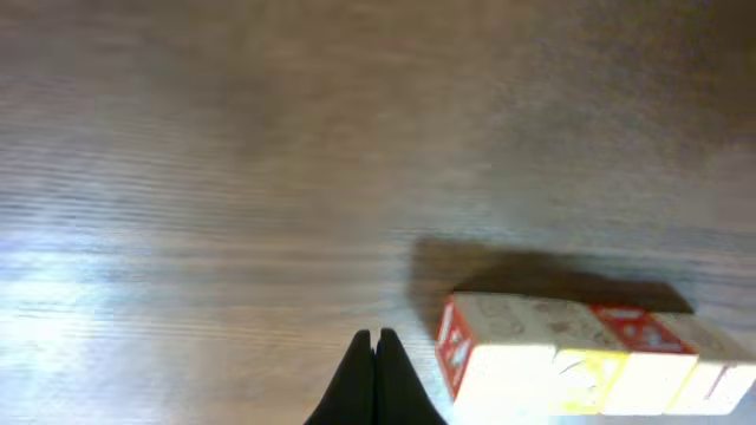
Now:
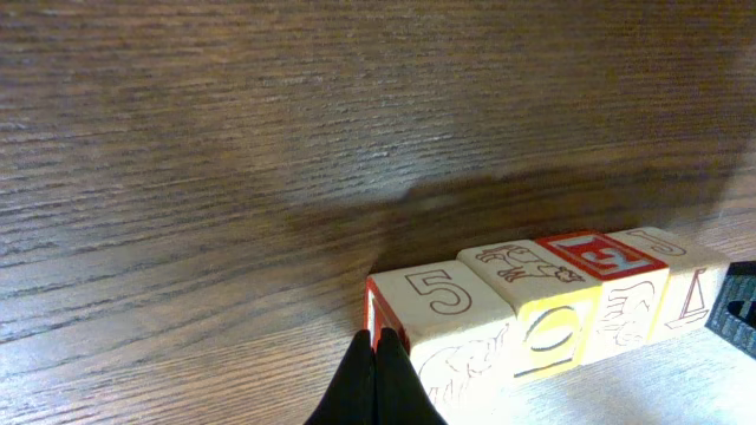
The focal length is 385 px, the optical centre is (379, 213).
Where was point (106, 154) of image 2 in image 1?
[371, 189]
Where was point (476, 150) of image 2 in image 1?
[591, 232]
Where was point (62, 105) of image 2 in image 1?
[361, 160]
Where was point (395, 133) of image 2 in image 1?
[538, 210]
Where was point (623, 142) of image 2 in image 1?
[714, 249]
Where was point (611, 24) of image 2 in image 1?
[720, 162]
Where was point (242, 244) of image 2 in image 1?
[421, 258]
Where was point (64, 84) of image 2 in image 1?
[368, 150]
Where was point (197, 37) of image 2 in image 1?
[442, 135]
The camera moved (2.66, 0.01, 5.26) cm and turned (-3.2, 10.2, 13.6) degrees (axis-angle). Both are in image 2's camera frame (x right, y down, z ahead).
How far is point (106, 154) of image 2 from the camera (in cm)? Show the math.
Same point in image 1: (371, 189)
Lens distortion: small
With the camera's turn undone = (371, 189) rotated by (3.2, -10.2, -13.6) degrees = (294, 178)
Disparity in x = 294 - 106 = 188 px
Pixels from centre = 294 - 379 = -85 px
Depth = (focal length * move right - pixels from centre * move ahead) / disparity = (385 * 2.66 - (-85) * 5.26) / 188 = (1024.1 - (-447.1)) / 188 = 1471.2 / 188 = 7.8 cm
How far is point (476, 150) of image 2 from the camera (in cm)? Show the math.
Same point in image 1: (591, 232)
Lens distortion: small
With the camera's turn undone = (591, 232) rotated by (3.2, -10.2, -13.6) degrees = (506, 171)
Disparity in x = 506 - 476 = 30 px
Pixels from centre = 506 - 379 = 127 px
Depth = (focal length * move right - pixels from centre * move ahead) / disparity = (385 * 2.66 - 127 * 5.26) / 30 = (1024.1 - 668.02) / 30 = 356.08 / 30 = 11.9 cm
